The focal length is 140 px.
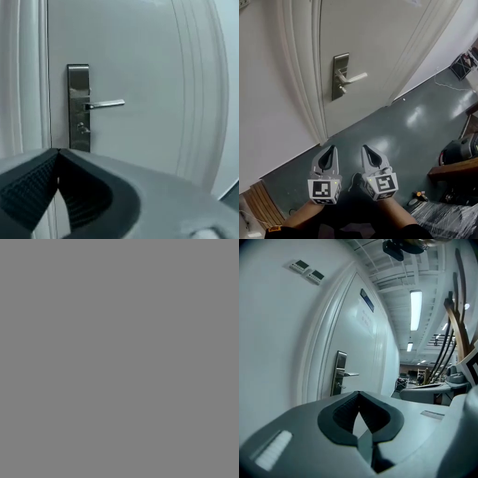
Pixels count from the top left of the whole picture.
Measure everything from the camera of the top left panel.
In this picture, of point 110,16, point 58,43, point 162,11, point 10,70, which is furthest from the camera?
point 162,11

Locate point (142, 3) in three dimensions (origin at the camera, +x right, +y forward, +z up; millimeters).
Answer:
(126, 447, 423)

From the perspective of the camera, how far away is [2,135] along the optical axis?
1.078 feet

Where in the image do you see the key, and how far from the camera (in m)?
[81,130], 0.437 m

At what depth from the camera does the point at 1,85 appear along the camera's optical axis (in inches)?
11.45

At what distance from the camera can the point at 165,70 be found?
0.548 meters

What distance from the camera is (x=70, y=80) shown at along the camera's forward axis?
382 millimetres

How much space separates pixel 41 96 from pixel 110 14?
1.187ft

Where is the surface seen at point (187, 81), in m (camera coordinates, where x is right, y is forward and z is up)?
(0.299, 0.618, 0.143)

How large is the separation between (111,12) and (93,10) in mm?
65

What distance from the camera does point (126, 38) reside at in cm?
44.4

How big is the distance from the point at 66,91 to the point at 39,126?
5.33 inches

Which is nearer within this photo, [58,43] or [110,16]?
[58,43]

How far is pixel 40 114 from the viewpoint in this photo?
37.0cm

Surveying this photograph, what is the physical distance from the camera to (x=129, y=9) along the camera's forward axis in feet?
1.402

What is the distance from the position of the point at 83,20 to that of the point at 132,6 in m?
0.208

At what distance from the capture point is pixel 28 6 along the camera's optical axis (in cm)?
25.7

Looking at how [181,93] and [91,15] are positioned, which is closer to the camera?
[91,15]
